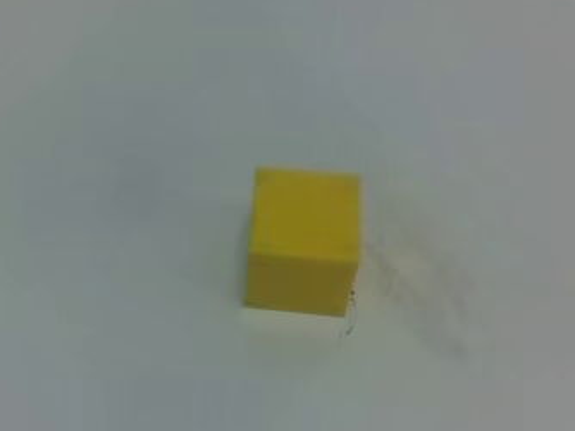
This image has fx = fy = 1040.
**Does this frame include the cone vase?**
No

**How distant is the point at 253,400 from the yellow cube near 302,237 in millimeters? No need to be exact.**
65 millimetres

